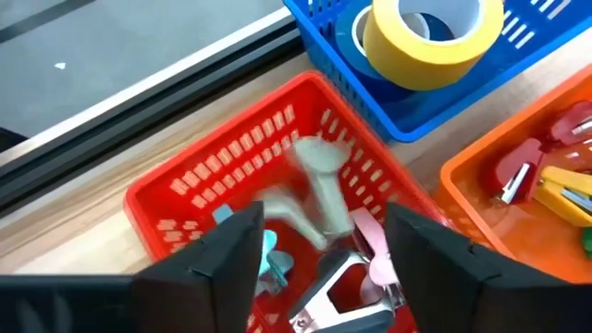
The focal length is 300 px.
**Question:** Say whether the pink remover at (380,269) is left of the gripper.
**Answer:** No

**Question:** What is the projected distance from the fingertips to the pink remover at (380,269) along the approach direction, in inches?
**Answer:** 0.7 inches

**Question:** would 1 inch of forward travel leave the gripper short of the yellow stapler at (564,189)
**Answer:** Yes

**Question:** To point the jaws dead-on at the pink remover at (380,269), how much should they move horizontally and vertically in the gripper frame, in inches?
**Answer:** Right 1.1 inches and down 1.4 inches

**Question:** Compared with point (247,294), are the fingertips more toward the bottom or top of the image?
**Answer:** Top

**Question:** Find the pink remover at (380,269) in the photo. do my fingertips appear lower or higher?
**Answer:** Higher

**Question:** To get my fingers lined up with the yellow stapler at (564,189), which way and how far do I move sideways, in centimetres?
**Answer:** Right 14.4 centimetres

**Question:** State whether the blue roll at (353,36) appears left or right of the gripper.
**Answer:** Right

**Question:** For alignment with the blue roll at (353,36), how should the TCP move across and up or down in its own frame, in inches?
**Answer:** Right 0.8 inches and up 2.7 inches

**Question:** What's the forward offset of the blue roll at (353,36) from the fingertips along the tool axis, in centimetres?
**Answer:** 8.5 centimetres

